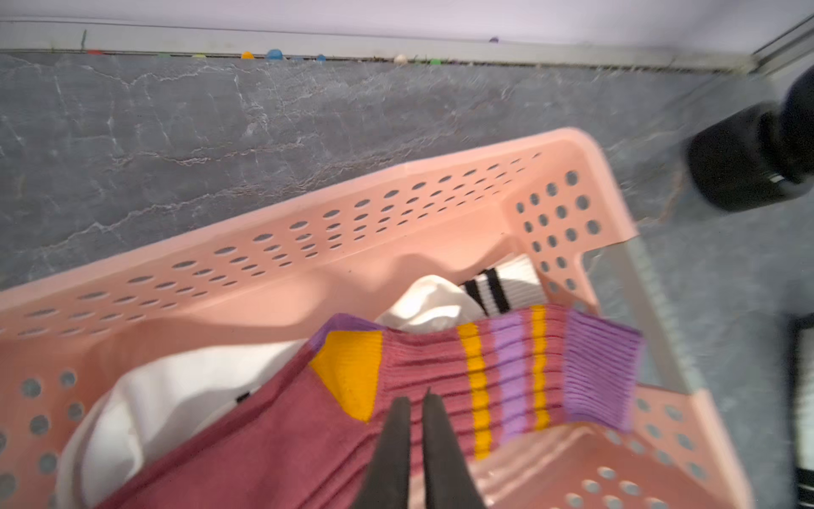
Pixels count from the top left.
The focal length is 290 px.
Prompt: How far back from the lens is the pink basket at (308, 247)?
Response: 15.8 centimeters

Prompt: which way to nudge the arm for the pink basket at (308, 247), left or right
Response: left

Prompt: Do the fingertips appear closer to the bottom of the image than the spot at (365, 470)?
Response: no

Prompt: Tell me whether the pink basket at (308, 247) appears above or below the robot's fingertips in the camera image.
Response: above

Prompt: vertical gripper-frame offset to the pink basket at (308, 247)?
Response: up: 1.8 centimeters

